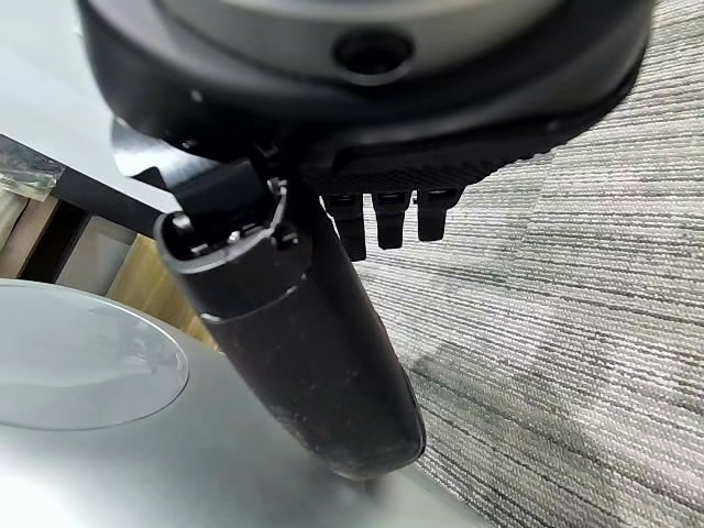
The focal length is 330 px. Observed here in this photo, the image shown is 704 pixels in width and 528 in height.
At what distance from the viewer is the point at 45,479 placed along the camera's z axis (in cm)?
8.6

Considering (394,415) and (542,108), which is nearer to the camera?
(542,108)

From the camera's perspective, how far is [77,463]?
94 millimetres

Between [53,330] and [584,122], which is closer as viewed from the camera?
[584,122]

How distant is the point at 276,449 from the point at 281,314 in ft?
0.279

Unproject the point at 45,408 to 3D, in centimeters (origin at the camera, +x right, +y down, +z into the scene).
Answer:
(-10.4, 4.6, 11.2)

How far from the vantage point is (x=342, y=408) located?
7.9cm

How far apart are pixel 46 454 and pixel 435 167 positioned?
0.129 metres

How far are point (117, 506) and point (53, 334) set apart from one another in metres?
0.112

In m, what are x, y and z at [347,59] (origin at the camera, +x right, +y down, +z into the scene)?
(-0.001, -0.029, 0.046)

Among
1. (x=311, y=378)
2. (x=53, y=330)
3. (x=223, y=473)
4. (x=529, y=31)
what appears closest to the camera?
(x=529, y=31)

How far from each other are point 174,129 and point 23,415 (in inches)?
4.54

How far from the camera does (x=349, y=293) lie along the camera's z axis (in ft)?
0.239

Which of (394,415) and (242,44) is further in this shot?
(394,415)

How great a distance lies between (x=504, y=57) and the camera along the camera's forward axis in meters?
0.047

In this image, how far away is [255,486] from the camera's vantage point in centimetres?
11.1

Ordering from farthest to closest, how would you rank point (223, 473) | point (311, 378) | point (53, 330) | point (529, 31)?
point (53, 330), point (223, 473), point (311, 378), point (529, 31)

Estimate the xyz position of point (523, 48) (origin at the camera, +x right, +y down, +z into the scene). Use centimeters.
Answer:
(2.3, -3.1, 4.5)

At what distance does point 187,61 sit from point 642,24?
63 mm

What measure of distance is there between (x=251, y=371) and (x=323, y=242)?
0.098ft

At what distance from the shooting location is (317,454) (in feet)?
0.289

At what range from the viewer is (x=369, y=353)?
0.078m

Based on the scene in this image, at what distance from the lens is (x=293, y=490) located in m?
0.112
